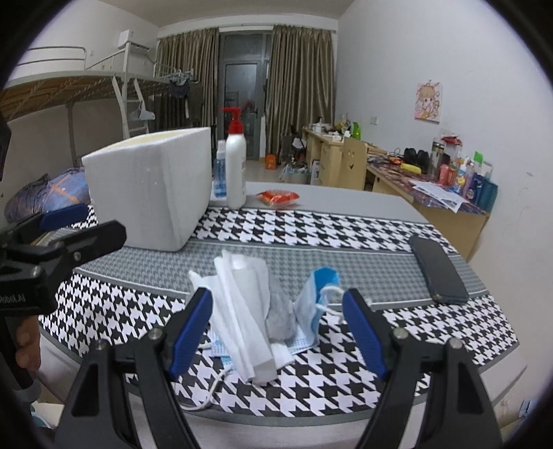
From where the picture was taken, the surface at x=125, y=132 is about 1.3 meters away.
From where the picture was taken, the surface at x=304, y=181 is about 2.6 meters away.
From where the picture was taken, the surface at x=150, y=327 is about 0.2 meters away.
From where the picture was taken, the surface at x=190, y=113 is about 2.9 meters away.
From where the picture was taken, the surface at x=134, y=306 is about 0.2 meters away.
